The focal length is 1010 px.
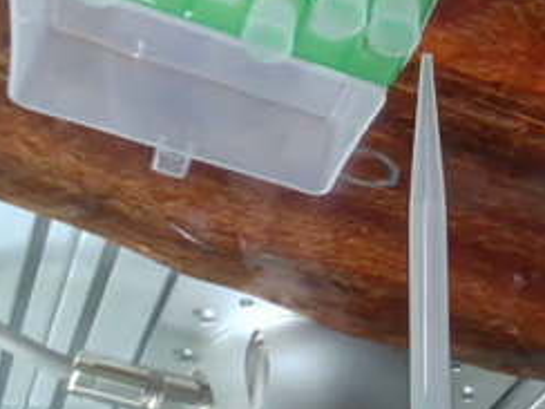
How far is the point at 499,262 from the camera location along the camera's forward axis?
587 mm

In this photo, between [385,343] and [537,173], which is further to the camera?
[385,343]

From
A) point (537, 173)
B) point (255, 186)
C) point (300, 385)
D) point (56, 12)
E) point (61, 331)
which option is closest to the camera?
point (56, 12)

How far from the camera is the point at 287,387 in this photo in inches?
24.30

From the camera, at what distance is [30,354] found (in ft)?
2.139

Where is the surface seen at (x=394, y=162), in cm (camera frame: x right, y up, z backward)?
(6.5, 2.3, -54.1)

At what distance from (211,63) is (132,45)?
3.2 cm

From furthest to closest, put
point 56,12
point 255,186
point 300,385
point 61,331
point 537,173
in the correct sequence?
point 61,331
point 300,385
point 255,186
point 537,173
point 56,12

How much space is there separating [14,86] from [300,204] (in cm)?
20.5

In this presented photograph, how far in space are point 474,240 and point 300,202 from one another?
0.103 m

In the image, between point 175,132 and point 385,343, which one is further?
point 385,343

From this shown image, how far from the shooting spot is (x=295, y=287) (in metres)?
0.622

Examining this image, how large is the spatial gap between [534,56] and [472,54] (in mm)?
31

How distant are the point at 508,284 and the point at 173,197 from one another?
204 millimetres

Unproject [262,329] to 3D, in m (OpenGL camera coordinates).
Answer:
(-0.006, -0.079, -0.644)

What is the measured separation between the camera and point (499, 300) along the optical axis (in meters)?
0.611

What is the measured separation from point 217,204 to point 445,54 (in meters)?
0.166

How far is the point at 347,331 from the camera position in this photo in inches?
25.16

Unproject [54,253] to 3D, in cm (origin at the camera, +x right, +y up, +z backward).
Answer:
(-12.8, -3.0, -63.7)

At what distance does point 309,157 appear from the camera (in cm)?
43.5

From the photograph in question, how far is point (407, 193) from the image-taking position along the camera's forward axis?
0.556m

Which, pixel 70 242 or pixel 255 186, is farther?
pixel 70 242

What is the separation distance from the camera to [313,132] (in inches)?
17.37
